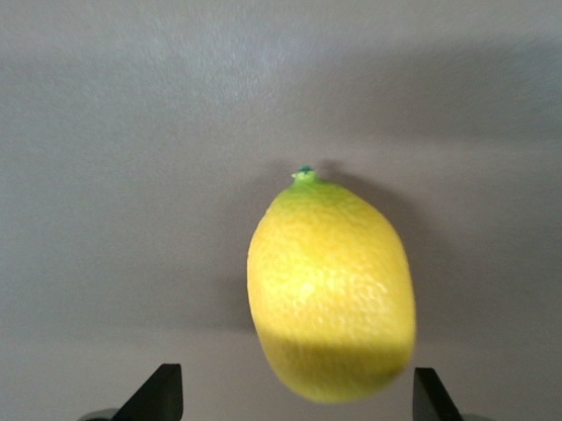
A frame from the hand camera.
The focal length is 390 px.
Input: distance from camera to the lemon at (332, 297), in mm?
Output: 123 millimeters
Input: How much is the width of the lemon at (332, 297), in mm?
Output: 57 millimeters
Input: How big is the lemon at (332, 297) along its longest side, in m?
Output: 0.085 meters
